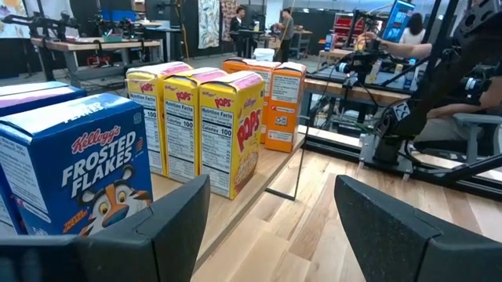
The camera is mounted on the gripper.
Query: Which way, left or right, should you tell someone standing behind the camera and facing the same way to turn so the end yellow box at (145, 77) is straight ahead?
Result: Left.
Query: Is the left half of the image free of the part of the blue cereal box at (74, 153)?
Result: No.
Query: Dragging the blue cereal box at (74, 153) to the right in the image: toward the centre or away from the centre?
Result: Toward the centre.
